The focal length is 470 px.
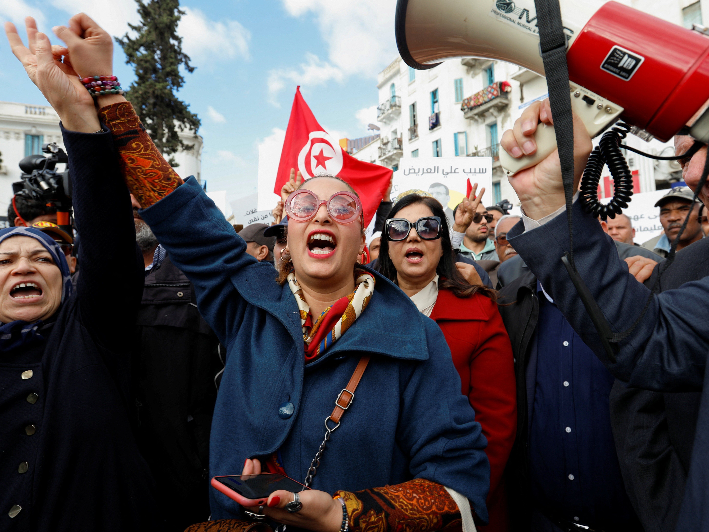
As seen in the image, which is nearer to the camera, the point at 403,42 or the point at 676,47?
the point at 676,47

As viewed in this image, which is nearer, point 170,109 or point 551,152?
point 551,152

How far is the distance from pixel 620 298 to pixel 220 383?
1.57 metres

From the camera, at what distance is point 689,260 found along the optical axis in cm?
193

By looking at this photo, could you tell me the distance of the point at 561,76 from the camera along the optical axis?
113cm

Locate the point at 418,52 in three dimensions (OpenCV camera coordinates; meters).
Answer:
(0.20, -0.66, 1.46)

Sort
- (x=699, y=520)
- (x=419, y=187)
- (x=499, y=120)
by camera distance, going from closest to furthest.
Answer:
1. (x=699, y=520)
2. (x=419, y=187)
3. (x=499, y=120)

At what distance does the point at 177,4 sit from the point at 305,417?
22.4 m

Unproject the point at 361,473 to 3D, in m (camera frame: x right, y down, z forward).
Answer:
(0.02, 0.67, 1.53)

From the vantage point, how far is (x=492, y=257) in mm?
7205

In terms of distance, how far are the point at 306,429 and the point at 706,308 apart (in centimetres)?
119

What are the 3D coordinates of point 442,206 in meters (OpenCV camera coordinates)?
(0.61, -0.41, 3.30)

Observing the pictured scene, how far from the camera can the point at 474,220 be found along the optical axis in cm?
622

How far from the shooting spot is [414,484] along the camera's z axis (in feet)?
4.96

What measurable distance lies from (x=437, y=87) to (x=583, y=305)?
96.8 ft

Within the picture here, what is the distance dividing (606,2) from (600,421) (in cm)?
180

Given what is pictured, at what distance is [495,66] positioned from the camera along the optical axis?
24238mm

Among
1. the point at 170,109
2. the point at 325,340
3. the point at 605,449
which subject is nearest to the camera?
the point at 325,340

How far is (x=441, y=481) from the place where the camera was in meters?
1.52

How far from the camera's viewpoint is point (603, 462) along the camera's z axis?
2.16 meters

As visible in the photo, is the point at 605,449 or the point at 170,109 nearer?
the point at 605,449

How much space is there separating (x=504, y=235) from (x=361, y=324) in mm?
4279

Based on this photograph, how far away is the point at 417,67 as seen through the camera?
5.18ft
